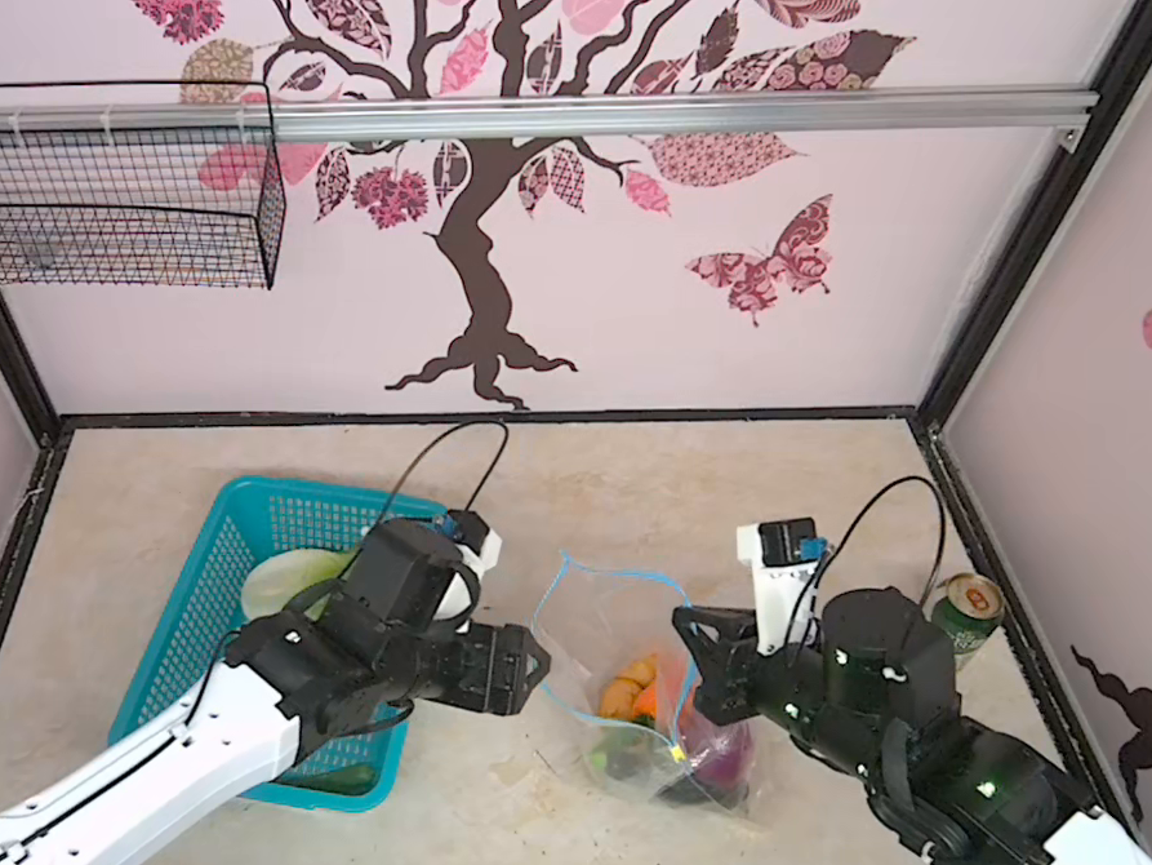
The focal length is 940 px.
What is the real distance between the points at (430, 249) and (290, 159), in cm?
19.2
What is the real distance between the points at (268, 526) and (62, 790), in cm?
60.5
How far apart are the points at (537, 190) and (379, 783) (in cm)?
65.3
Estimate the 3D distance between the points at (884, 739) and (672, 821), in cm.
38.8
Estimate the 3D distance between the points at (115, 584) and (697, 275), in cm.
78.5
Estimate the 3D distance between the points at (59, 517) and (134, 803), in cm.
76.1
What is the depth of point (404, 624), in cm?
61.9
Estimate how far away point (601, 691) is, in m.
0.943
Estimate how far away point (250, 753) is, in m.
0.521
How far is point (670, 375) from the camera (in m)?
1.243
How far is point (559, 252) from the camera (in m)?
1.106
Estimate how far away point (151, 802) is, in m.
0.478
